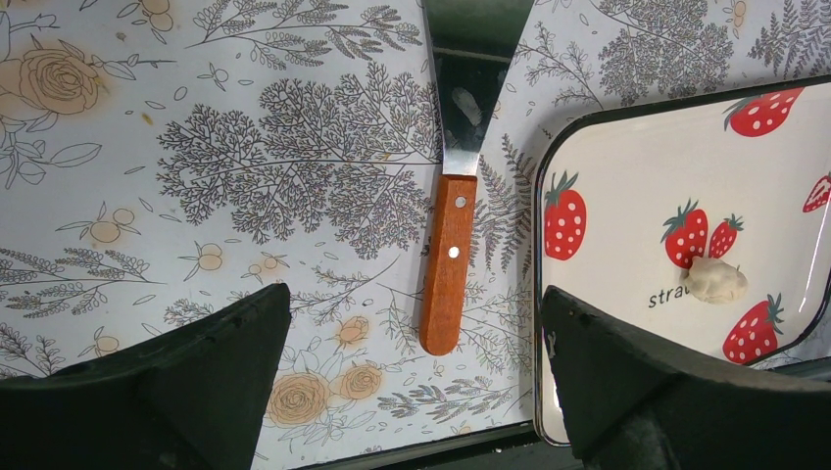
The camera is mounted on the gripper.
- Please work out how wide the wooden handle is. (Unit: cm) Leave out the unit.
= 2.3
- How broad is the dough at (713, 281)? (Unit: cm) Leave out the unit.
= 4.7
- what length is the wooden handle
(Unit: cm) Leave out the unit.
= 11.5
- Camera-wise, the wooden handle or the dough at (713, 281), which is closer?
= wooden handle
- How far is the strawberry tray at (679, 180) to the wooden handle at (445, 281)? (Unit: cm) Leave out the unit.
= 20.5
